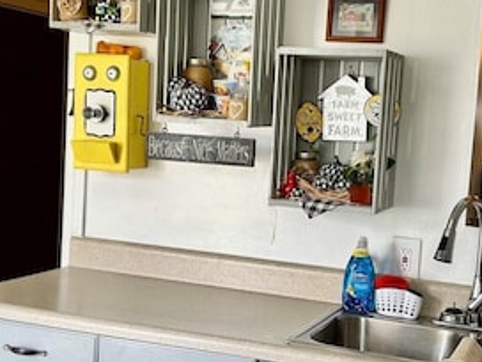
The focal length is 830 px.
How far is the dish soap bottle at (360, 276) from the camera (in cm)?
236.5
